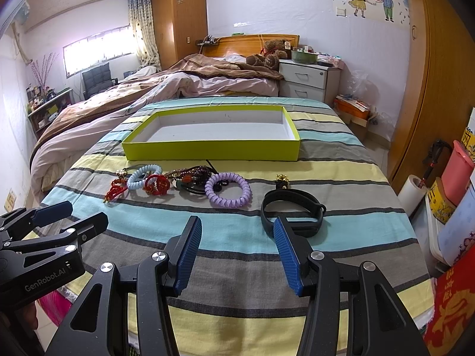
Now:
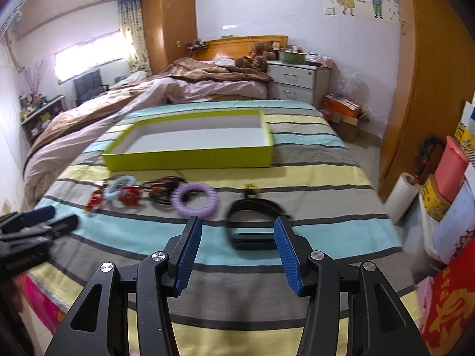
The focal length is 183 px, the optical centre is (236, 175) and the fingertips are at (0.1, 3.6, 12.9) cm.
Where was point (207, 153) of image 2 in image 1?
[233, 144]
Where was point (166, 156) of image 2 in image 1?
[191, 146]
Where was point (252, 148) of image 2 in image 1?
[280, 141]
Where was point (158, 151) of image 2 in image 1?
[182, 141]
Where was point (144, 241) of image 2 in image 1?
[174, 231]
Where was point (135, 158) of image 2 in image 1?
[158, 147]
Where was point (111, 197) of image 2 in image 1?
[135, 186]
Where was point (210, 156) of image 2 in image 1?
[237, 148]
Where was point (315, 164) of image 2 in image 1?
[338, 160]
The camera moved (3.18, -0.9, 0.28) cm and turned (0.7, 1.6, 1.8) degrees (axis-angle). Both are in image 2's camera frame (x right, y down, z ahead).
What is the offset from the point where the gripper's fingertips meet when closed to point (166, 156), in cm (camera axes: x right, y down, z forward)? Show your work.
Match in image 1: (191, 146)
Lens distortion: too large to triangulate
Depth ≈ 24.4 cm
Right of the camera ≈ -9.8 cm
Down from the camera ≈ -2.6 cm
From the fingertips = (right, down, depth) - fingertips = (-9.8, -2.6, 24.4) - (0.1, 3.6, 12.9) = (-9.9, -6.2, 11.5) cm
Would closing now pinch that exact spot? no
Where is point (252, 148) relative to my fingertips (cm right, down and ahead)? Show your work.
Match in image 1: (280, 141)
Lens distortion: too large to triangulate
Depth ≈ 23.5 cm
Right of the camera = (x - centre x) * depth / focal length = (252 - 236) * 23.5 / 183 = 2.1 cm
Down from the camera = (y - centre y) * depth / focal length = (148 - 175) * 23.5 / 183 = -3.5 cm
From the fingertips = (right, down, depth) - fingertips = (2.1, -3.5, 23.5) - (0.1, 3.6, 12.9) = (2.0, -7.1, 10.6) cm
Would closing now pinch that exact spot? no
